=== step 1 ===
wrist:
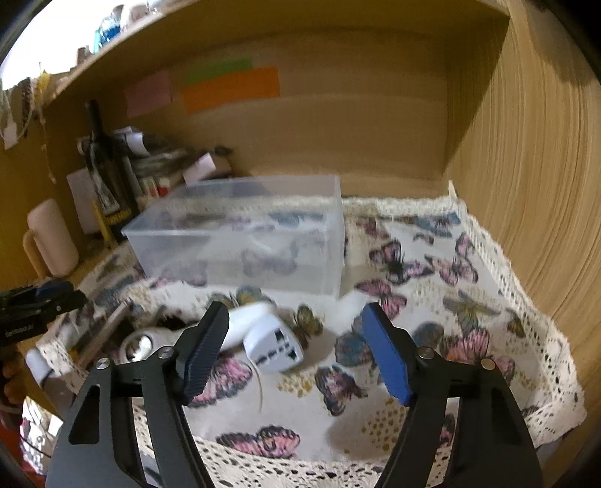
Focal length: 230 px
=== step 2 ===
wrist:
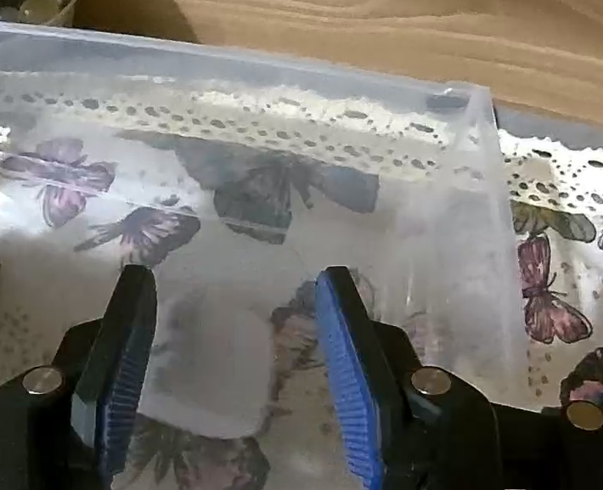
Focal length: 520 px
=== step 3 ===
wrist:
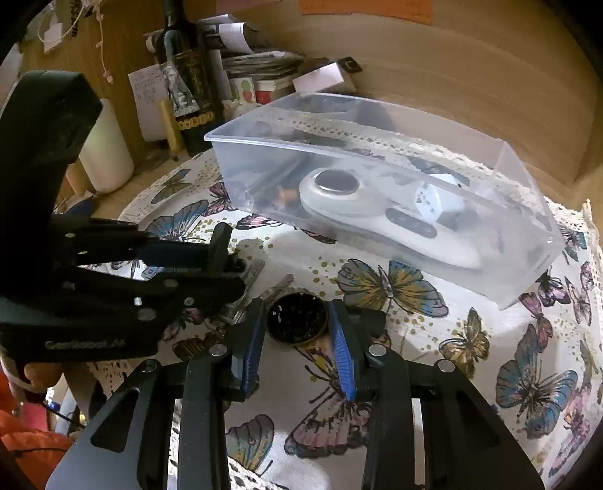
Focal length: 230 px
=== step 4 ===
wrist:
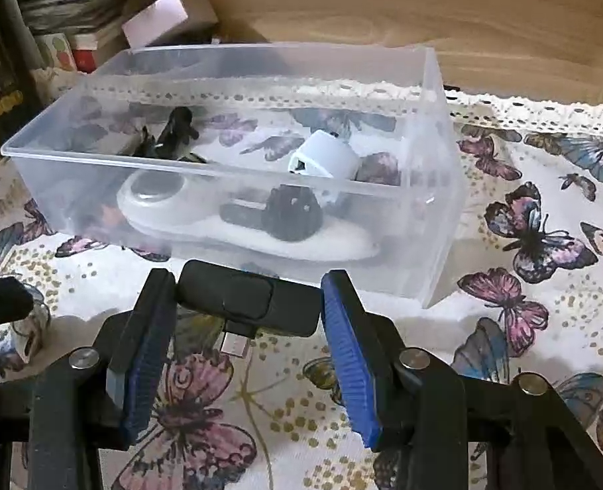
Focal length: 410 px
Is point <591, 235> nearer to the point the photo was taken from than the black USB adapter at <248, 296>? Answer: no
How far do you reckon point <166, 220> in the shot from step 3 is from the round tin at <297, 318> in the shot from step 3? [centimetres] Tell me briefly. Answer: Looks like 16.5 cm.
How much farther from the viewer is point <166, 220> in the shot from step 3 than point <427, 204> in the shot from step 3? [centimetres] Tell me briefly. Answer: About 9.2 cm further away.
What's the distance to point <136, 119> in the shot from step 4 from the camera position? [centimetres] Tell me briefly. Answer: Estimated at 34.9 cm.
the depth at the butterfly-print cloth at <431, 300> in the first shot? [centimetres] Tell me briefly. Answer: About 20.1 cm.
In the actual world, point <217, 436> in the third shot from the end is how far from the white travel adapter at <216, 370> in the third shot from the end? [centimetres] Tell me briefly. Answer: Somewhere around 2.4 cm.
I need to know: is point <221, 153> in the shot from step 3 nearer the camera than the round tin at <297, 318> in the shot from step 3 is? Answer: no
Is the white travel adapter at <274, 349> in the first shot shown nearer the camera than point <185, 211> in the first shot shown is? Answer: yes
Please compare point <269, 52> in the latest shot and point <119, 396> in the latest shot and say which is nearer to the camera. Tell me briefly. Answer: Closer: point <119, 396> in the latest shot
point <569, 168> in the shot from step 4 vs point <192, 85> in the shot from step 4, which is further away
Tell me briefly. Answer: Point <192, 85> in the shot from step 4 sits farther back.
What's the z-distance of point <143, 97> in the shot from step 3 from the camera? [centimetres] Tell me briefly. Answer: Roughly 28.1 cm from the viewpoint.
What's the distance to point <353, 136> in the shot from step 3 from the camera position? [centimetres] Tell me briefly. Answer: Its depth is about 28.0 cm.
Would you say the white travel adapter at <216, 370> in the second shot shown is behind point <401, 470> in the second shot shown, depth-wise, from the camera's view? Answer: yes
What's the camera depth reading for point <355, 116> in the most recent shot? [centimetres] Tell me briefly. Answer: 32.7 cm.
